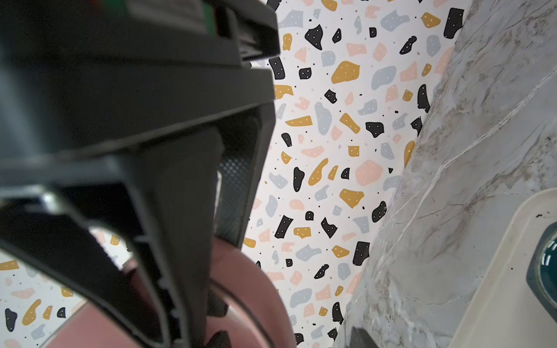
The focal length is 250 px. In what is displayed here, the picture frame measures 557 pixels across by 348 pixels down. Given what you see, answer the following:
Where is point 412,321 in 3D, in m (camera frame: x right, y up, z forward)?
(0.198, -0.203, 0.347)

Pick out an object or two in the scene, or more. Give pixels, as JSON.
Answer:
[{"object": "pink handle", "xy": [252, 316]}]

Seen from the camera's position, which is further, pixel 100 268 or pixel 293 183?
pixel 293 183

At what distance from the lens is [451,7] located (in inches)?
21.82

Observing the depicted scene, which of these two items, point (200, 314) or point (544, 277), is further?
point (544, 277)

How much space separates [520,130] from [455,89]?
0.19 m

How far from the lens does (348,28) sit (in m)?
0.56

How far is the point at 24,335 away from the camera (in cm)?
57.6

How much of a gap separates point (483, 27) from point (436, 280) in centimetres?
41.5

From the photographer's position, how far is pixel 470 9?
554mm

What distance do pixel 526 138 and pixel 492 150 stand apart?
0.04 m

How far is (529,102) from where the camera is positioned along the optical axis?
305mm

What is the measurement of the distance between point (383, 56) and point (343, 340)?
1.901ft

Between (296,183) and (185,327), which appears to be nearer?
(185,327)

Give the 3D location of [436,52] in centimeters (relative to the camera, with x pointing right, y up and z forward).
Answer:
(34.0, 24.0, 56.0)

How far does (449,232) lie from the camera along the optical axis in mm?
347

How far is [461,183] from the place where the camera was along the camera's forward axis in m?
0.36

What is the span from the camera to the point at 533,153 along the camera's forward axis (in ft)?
0.90
